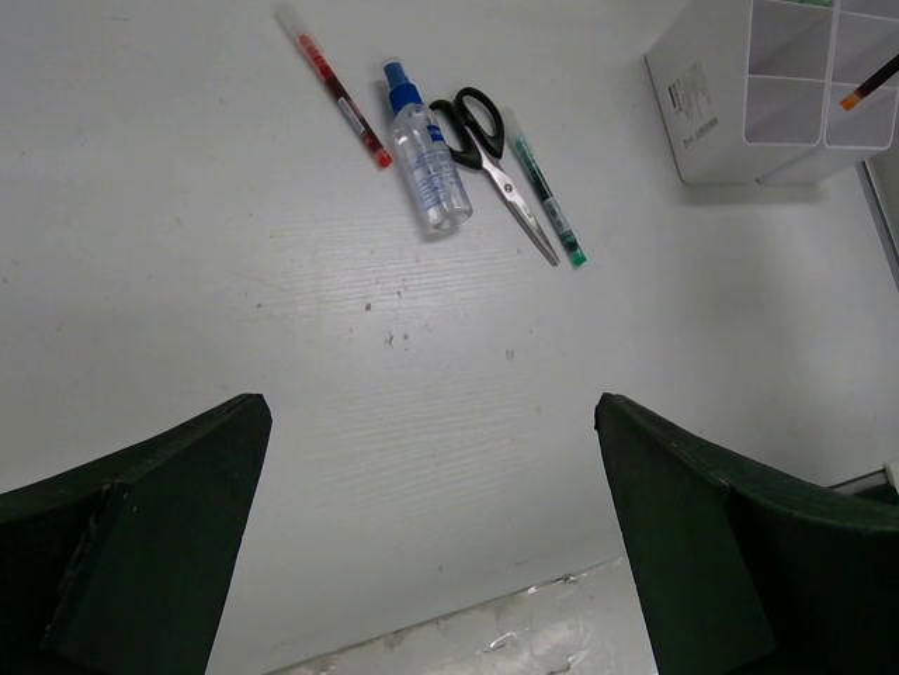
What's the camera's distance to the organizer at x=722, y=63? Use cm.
~44.2 cm.
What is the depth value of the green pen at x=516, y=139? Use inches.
~17.5 in.
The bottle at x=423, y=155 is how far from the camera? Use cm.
~38.8 cm.
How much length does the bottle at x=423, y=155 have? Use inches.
~5.2 in.
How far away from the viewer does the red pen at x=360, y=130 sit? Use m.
~0.397 m.
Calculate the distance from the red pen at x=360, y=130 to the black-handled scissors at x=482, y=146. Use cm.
~9.7 cm.
